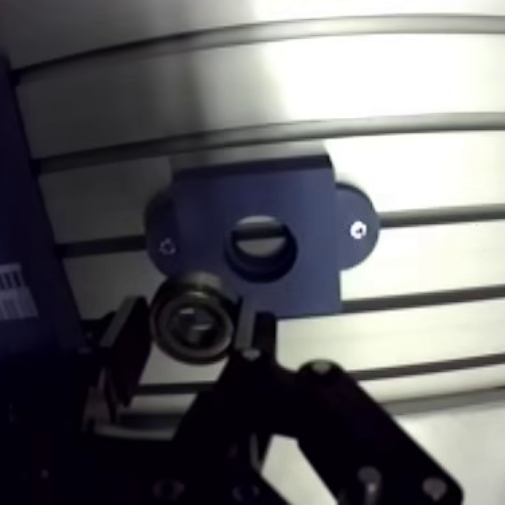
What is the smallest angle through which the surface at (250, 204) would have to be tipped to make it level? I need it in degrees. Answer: 4 deg
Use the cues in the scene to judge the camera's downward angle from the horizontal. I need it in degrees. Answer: 66 deg
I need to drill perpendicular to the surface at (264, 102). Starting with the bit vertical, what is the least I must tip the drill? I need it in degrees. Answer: 0 deg
